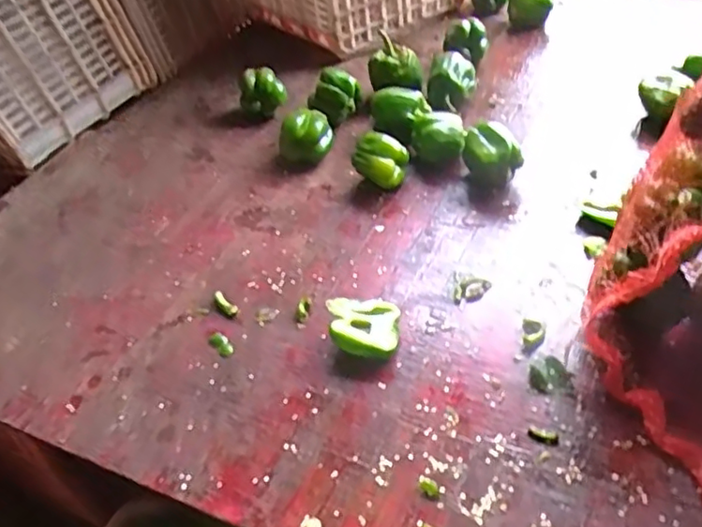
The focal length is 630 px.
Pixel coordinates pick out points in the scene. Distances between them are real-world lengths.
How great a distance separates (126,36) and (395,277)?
2.292ft

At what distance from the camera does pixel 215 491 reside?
56.9 cm

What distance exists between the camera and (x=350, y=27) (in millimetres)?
1154

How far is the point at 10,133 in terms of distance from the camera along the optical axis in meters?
1.01

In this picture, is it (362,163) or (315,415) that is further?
(362,163)

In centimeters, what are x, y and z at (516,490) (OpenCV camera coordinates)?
(14.1, 19.3, 53.1)

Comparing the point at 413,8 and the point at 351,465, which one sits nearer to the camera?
the point at 351,465

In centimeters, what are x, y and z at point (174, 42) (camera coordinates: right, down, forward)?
(-33.3, -41.8, 120.7)

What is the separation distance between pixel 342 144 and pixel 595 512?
644 mm

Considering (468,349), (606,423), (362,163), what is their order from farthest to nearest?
(362,163)
(468,349)
(606,423)

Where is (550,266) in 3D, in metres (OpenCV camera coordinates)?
(0.232, 0.004, 0.724)

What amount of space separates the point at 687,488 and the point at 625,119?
1.976 ft

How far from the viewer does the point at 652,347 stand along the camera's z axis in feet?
2.07

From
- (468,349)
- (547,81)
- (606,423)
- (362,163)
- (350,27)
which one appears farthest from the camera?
(350,27)

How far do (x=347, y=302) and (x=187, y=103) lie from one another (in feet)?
2.01

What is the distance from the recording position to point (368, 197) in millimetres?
860

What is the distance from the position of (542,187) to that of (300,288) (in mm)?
351

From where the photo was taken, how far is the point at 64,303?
0.77 meters

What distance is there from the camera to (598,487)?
52.3 centimetres

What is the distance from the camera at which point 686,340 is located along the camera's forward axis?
61.2 centimetres

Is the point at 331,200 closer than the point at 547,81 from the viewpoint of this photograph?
Yes

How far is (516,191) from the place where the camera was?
827 mm

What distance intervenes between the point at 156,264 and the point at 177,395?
8.62 inches
